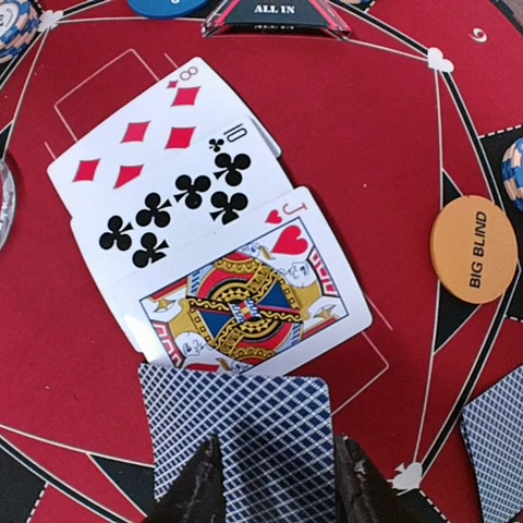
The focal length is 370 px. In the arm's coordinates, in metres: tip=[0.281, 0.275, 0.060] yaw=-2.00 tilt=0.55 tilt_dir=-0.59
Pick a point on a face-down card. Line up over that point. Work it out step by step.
Face-down card: pixel (236, 436)
Spot straight below the gripper: (280, 456)
Gap right in the image ≈ -0.012 m
Gap up in the image ≈ 0.004 m
Image right, in the arm's axes = (cos(yaw), sin(yaw)) = (cos(-2.00), sin(-2.00)) = (-0.416, -0.909)
Image up, in the arm's axes = (-sin(yaw), cos(yaw)) = (0.909, -0.416)
Move = gap right × image right + gap up × image up = -0.012 × (-0.416, -0.909) + 0.004 × (0.909, -0.416) = (0.009, 0.009) m
New position = tip + move = (0.281, 0.275) + (0.009, 0.009) = (0.290, 0.284) m
Distance to move = √(0.009² + 0.009²) = 0.013 m
Lined up to begin with (within 0.02 m)? 0.013 < 0.02, so yes
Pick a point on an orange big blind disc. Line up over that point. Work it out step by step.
Orange big blind disc: pixel (473, 250)
Spot straight below the gripper: (280, 456)
Gap right in the image ≈ 0.091 m
Gap up in the image ≈ 0.063 m
Image right, in the arm's axes = (cos(yaw), sin(yaw)) = (cos(-2.00), sin(-2.00)) = (-0.416, -0.909)
Image up, in the arm's axes = (-sin(yaw), cos(yaw)) = (0.909, -0.416)
Move = gap right × image right + gap up × image up = 0.091 × (-0.416, -0.909) + 0.063 × (0.909, -0.416) = (0.019, -0.109) m
New position = tip + move = (0.281, 0.275) + (0.019, -0.109) = (0.300, 0.166) m
Distance to move = √(0.019² + (-0.109)²) = 0.111 m
Lined up to begin with (within 0.02 m)? 0.111 ≥ 0.02, so no
